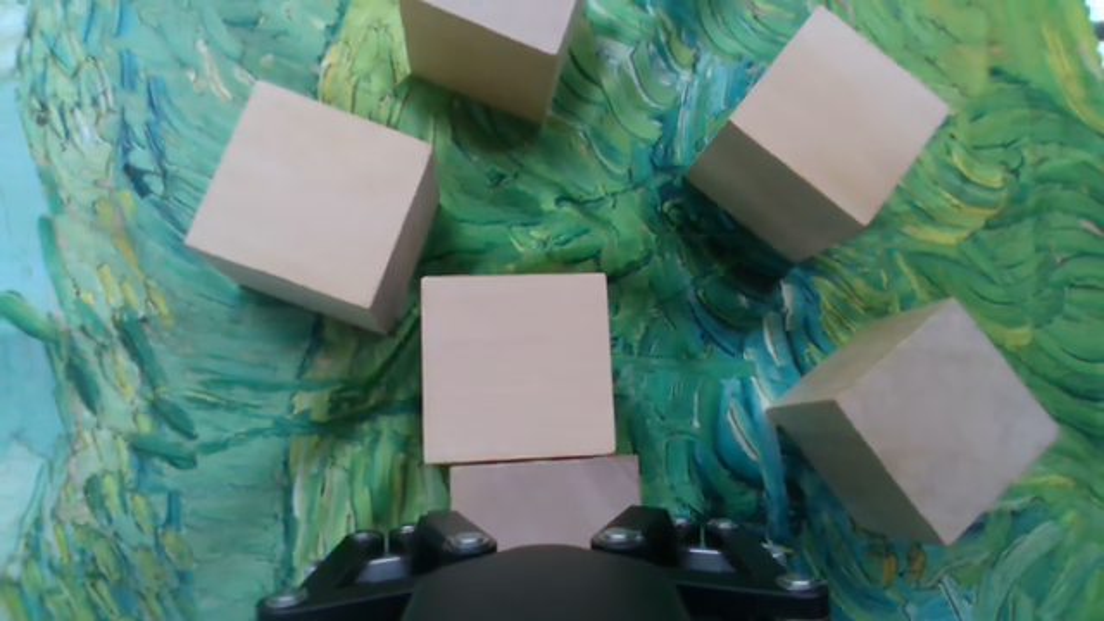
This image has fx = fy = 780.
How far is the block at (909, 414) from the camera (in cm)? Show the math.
Actual size ≈ 7.4 cm
Edges: (851, 342), (987, 510)
Size in the image = √((987 − 851)² + (510 − 342)²) = 216 px
Depth = focal length × actual size / size in the image = 780 × 7.4 / 216 = 26.7 cm
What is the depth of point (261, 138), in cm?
24.8
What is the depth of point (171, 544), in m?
0.28
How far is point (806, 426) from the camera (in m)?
0.29
